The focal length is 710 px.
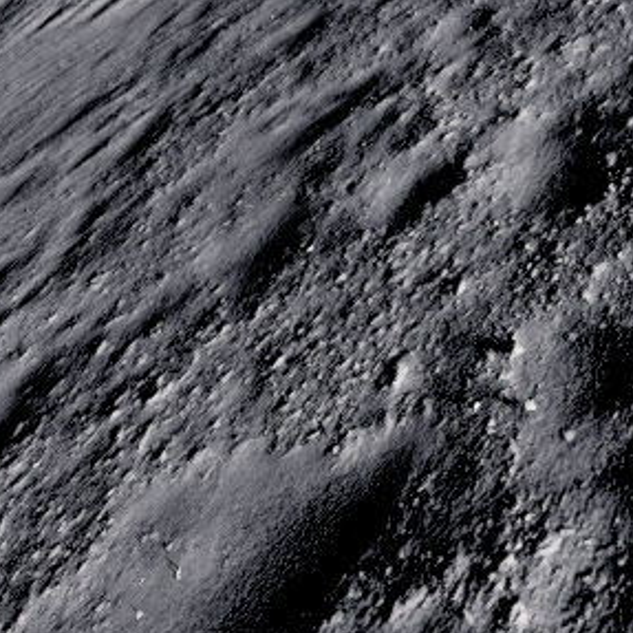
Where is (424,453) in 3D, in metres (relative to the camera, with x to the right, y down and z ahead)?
(0.46, 0.57, 2.91)

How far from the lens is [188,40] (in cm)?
1058

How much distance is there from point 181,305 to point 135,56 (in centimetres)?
779

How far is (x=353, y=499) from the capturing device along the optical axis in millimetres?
2976

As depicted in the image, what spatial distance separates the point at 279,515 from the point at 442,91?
3.42 metres

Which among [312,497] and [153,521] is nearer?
[312,497]

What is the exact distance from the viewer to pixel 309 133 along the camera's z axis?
5944 millimetres

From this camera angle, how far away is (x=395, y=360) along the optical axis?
3424 millimetres

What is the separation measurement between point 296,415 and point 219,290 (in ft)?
5.23

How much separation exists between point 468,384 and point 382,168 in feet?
7.39

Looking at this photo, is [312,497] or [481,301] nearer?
[312,497]

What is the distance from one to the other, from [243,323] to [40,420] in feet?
5.17

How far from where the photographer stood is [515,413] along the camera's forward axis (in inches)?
109

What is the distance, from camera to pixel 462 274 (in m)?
3.58

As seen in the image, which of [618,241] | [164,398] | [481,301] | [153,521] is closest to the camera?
[618,241]

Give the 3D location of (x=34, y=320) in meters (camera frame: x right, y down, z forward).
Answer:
(-2.19, 0.03, 6.32)

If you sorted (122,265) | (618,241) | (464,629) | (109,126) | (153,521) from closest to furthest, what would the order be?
(464,629) < (618,241) < (153,521) < (122,265) < (109,126)

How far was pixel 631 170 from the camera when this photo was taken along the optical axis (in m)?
3.36

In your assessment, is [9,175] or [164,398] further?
[9,175]

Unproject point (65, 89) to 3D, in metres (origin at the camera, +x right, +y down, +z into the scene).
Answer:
(-3.87, -3.67, 12.42)

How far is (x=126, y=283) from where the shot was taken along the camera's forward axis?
5843 mm

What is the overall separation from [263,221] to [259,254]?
16.2 inches

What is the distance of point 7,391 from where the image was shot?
223 inches
